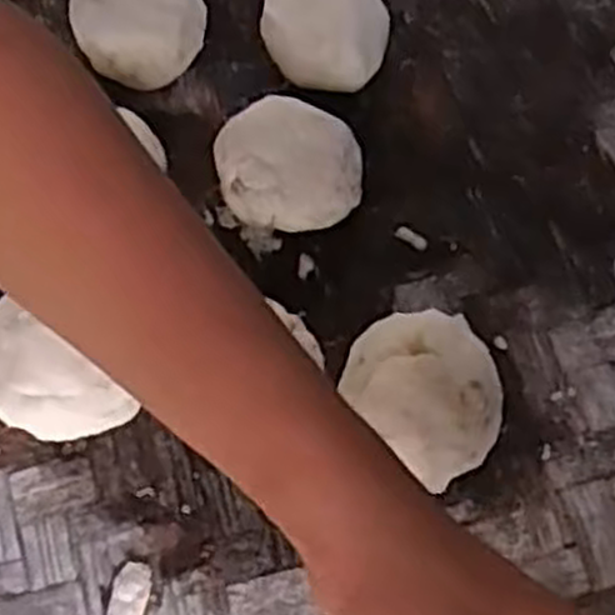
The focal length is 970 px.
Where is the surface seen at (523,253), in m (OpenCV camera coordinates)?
(0.120, -0.031, 0.545)

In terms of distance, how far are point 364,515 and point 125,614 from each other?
9.10 inches

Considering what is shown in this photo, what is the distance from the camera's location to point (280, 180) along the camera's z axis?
1.662 ft

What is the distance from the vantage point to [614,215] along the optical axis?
555 millimetres

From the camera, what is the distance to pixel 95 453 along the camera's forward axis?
0.517m

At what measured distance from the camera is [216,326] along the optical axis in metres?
0.317

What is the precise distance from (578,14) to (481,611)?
41.8cm

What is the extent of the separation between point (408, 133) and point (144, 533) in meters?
0.262

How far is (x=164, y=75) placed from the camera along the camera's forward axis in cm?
54.3

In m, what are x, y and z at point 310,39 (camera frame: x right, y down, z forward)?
(0.002, -0.150, 0.531)

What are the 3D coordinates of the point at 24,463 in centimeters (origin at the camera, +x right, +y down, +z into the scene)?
(-14.6, 7.9, 51.6)

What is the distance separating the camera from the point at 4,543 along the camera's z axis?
1.667 ft

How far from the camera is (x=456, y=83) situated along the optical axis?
0.579 metres

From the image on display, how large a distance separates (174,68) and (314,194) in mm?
117

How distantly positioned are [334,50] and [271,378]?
273 millimetres

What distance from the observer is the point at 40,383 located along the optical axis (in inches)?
18.94

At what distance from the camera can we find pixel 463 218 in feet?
1.799

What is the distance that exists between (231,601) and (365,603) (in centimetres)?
20.9
